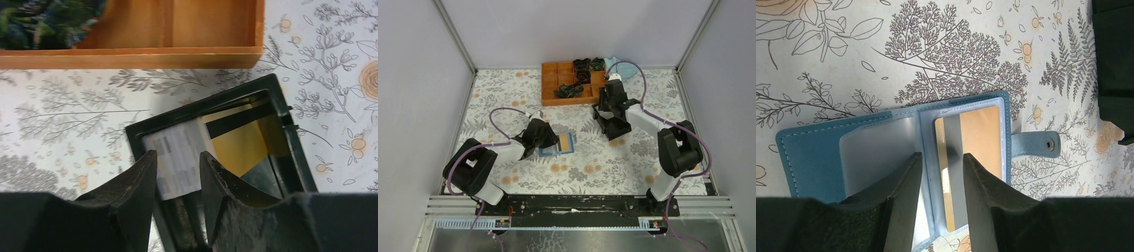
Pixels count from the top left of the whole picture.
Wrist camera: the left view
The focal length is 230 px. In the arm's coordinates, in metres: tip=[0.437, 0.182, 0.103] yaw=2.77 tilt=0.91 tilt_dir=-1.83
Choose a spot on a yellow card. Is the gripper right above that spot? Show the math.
Yellow card: pixel (241, 145)
Where the gripper would land: (182, 153)
Gap right in the image ~ 0.047 m
Gap up in the image ~ 0.004 m
Image right, in the arm's axes = (cos(yaw), sin(yaw)) = (cos(2.77), sin(2.77)) = (-0.932, 0.363)
Image up, in the arm's axes = (-sin(yaw), cos(yaw)) = (-0.363, -0.932)
Move = gap right * image right + gap up * image up = 0.047 * (-0.932, 0.363) + 0.004 * (-0.363, -0.932) = (-0.045, 0.013) m
New position = tip + move = (0.437, 0.182) + (-0.045, 0.013) = (0.392, 0.195) m
Length of the move = sqrt((-0.045)**2 + 0.013**2) = 0.047 m
Lined up (within 0.02 m)? 0.047 >= 0.02, so no
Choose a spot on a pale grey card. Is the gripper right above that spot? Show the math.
Pale grey card: pixel (175, 141)
Where the gripper would land: (182, 153)
Gap right in the image ~ -0.006 m
Gap up in the image ~ 0.008 m
Image right, in the arm's axes = (cos(yaw), sin(yaw)) = (cos(2.77), sin(2.77)) = (-0.932, 0.363)
Image up, in the arm's axes = (-sin(yaw), cos(yaw)) = (-0.363, -0.932)
Move = gap right * image right + gap up * image up = -0.006 * (-0.932, 0.363) + 0.008 * (-0.363, -0.932) = (0.003, -0.010) m
New position = tip + move = (0.437, 0.182) + (0.003, -0.010) = (0.440, 0.172) m
Length of the move = sqrt(0.003**2 + (-0.010)**2) = 0.010 m
Lined up (within 0.02 m)? 0.010 < 0.02, so yes
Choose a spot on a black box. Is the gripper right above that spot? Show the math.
Black box: pixel (200, 106)
Where the gripper would land: (182, 153)
Gap right in the image ~ 0.013 m
Gap up in the image ~ 0.034 m
Image right, in the arm's axes = (cos(yaw), sin(yaw)) = (cos(2.77), sin(2.77)) = (-0.932, 0.363)
Image up, in the arm's axes = (-sin(yaw), cos(yaw)) = (-0.363, -0.932)
Move = gap right * image right + gap up * image up = 0.013 * (-0.932, 0.363) + 0.034 * (-0.363, -0.932) = (-0.024, -0.027) m
New position = tip + move = (0.437, 0.182) + (-0.024, -0.027) = (0.413, 0.155) m
Length of the move = sqrt((-0.024)**2 + (-0.027)**2) = 0.036 m
Lined up (within 0.02 m)? 0.036 >= 0.02, so no
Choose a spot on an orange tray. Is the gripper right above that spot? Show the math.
Orange tray: pixel (112, 57)
Where the gripper would land: (182, 153)
Gap right in the image ~ -0.071 m
Gap up in the image ~ 0.087 m
Image right, in the arm's axes = (cos(yaw), sin(yaw)) = (cos(2.77), sin(2.77)) = (-0.932, 0.363)
Image up, in the arm's axes = (-sin(yaw), cos(yaw)) = (-0.363, -0.932)
Move = gap right * image right + gap up * image up = -0.071 * (-0.932, 0.363) + 0.087 * (-0.363, -0.932) = (0.035, -0.107) m
New position = tip + move = (0.437, 0.182) + (0.035, -0.107) = (0.472, 0.075) m
Length of the move = sqrt(0.035**2 + (-0.107)**2) = 0.113 m
Lined up (within 0.02 m)? 0.113 >= 0.02, so no
